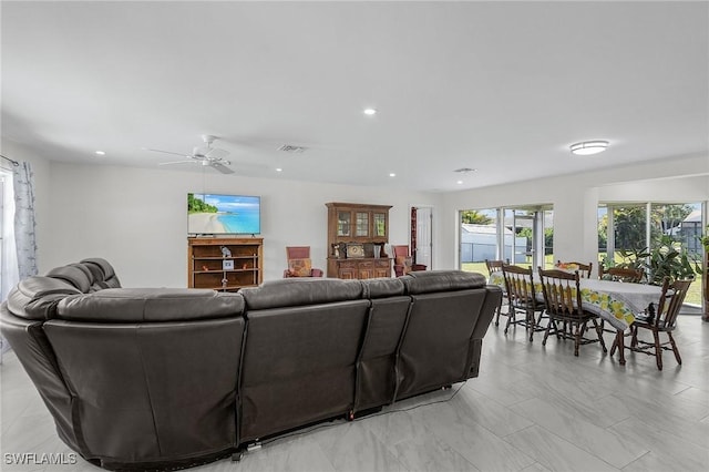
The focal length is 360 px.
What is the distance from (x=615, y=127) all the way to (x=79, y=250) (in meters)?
7.38

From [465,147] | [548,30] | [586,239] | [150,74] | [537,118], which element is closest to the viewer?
[548,30]

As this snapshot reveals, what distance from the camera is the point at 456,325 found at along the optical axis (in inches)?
104

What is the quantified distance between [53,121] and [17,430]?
2.75m

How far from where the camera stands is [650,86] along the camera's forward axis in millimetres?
2598

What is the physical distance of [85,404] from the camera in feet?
5.93

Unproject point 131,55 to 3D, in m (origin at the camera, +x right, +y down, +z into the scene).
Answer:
(-1.39, -1.12, 2.21)

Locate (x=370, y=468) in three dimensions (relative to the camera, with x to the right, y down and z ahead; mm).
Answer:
(87, 1261, 1932)

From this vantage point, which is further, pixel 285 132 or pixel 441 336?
pixel 285 132

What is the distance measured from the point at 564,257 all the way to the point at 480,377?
4.23 meters

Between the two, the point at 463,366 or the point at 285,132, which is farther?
the point at 285,132

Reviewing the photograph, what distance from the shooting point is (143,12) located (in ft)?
5.84

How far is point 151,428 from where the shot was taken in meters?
1.83

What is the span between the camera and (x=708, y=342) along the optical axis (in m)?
4.15

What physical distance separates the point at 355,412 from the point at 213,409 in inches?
37.6

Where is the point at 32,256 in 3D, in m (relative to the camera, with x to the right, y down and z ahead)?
(-3.74, 0.24, 4.13)

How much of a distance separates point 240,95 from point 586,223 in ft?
19.1

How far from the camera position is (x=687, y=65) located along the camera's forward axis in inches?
90.3

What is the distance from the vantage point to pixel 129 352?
1.67 m

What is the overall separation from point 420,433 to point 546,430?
32.1 inches

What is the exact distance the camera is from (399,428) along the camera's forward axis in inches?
91.4

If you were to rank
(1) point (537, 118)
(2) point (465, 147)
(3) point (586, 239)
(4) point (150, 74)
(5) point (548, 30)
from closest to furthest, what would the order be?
(5) point (548, 30), (4) point (150, 74), (1) point (537, 118), (2) point (465, 147), (3) point (586, 239)
